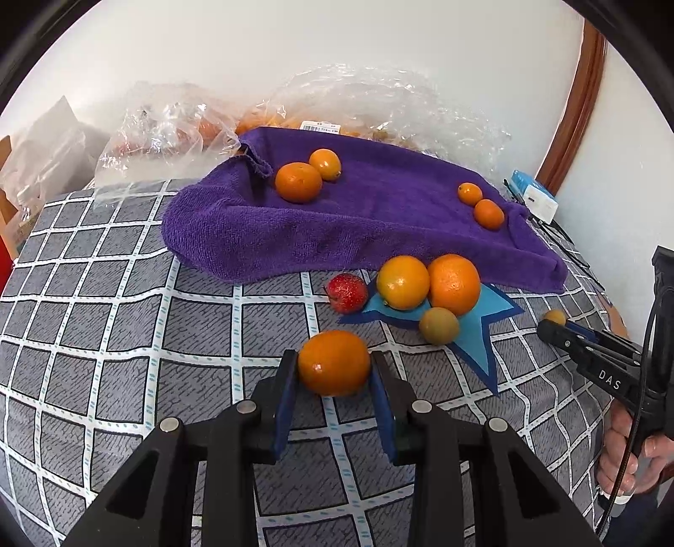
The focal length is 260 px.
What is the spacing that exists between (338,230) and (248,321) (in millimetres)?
74

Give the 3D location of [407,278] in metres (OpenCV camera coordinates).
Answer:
(0.044, -0.008, 0.147)

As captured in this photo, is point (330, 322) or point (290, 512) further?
point (330, 322)

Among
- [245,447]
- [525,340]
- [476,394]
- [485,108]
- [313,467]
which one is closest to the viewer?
[245,447]

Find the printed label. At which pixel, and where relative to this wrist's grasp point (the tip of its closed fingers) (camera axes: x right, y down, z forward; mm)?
(320, 125), offset (-17, -275, 186)

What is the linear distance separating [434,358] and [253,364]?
4.02 inches

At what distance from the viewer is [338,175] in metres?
0.244

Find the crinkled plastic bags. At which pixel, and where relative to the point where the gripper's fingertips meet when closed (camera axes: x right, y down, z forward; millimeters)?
(169, 126), offset (-192, -229, 80)

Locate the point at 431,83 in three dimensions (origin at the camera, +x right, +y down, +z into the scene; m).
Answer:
(0.188, -0.398, 0.347)

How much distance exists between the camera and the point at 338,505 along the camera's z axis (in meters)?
0.080

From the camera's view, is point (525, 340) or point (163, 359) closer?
point (163, 359)

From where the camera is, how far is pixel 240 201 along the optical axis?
5.74 inches

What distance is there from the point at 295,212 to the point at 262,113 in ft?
0.954

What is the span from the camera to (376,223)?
0.155 meters

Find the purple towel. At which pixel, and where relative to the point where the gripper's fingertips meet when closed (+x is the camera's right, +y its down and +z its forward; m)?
[358,218], offset (0.016, -0.079, 0.022)

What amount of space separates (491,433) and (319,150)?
0.884ft

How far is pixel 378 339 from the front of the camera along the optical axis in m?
0.143

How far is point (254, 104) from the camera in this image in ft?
1.034

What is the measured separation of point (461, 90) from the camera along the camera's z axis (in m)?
0.353

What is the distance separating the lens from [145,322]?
4.55 inches
